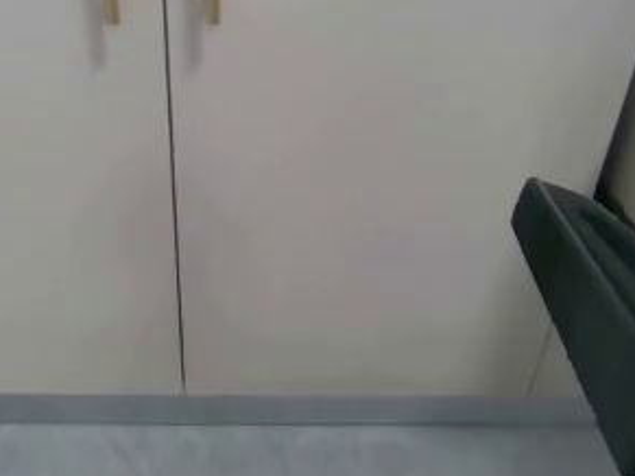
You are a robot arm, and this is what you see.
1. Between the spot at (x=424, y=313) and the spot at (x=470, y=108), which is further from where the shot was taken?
spot at (x=424, y=313)
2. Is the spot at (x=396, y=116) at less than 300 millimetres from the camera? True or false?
false
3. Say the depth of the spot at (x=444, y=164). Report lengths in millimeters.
709
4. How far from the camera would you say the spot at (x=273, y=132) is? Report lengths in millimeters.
663
